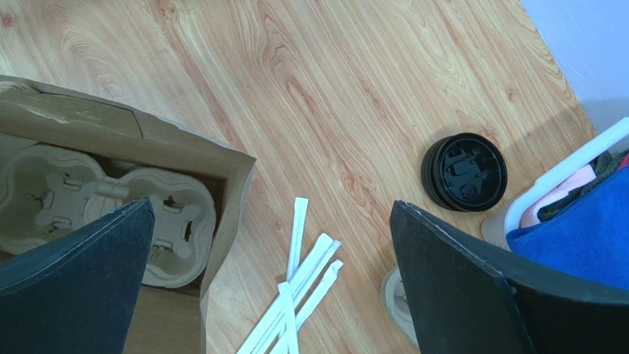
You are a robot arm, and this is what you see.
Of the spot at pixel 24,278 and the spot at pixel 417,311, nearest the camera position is the spot at pixel 24,278.
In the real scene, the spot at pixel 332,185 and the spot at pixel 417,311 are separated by 0.370 m, point to point.
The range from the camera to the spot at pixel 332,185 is 0.498 m.
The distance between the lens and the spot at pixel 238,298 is 0.460 m.
